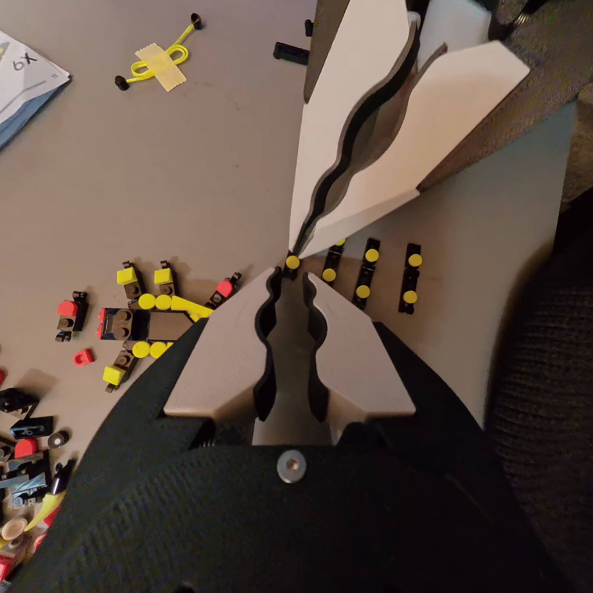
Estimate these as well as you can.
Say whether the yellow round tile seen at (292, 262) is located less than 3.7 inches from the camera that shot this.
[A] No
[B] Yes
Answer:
A
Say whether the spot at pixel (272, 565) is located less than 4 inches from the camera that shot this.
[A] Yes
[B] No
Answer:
A
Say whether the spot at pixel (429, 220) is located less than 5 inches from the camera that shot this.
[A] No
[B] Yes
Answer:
A
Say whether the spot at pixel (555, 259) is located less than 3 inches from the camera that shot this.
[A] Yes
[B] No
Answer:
B
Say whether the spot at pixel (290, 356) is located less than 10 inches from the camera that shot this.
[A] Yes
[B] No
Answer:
A
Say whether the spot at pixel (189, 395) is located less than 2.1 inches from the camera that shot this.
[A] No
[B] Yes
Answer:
A
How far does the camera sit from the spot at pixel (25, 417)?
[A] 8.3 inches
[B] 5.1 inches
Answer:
B
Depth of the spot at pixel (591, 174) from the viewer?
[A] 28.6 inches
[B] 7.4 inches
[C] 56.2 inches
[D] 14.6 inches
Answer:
B
